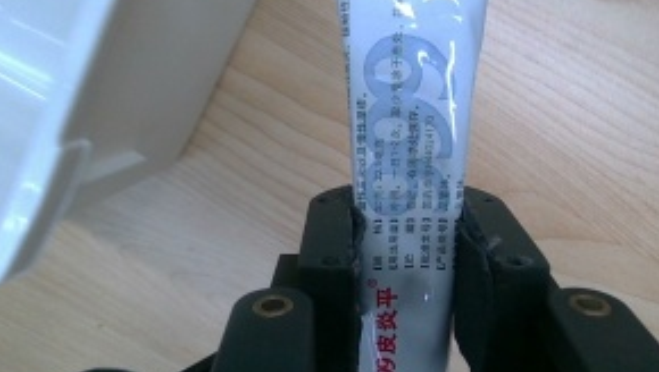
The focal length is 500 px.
Is the spot at pixel 310,7 more than 10 centimetres from where the picture was taken? Answer in JSON.
=> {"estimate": true}
Checking: how far is the white tube at 412,100 from my camera right now, in cm? Answer in JSON.
=> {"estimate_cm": 8}
Can you see whether the spot at pixel 321,225 or the spot at pixel 587,21 is farther from the camera? Answer in JSON.
=> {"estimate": "spot at pixel 587,21"}
Quick check: how far is the white tube at 412,100 from the spot at pixel 394,243, in cm? Answer in JSON.
=> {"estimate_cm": 3}
